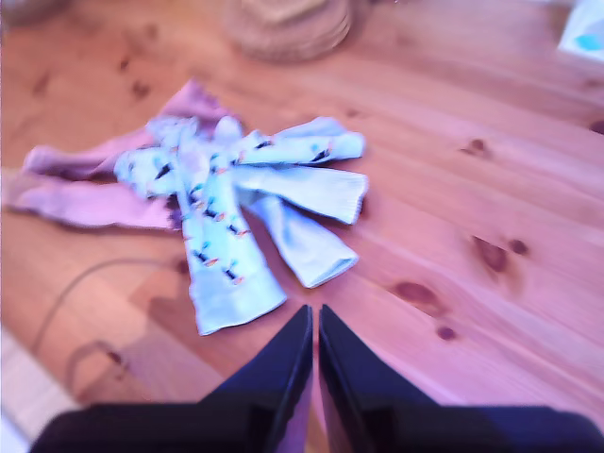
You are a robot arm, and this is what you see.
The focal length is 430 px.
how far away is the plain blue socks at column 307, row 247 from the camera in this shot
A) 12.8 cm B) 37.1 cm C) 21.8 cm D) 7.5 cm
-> B
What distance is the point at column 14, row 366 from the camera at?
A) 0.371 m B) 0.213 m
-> A
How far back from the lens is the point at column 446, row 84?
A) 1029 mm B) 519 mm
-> B
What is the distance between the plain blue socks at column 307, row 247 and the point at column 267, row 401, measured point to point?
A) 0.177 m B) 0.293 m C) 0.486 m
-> B
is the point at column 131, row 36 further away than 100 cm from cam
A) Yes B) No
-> B
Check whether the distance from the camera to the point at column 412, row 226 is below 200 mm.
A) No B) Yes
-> A
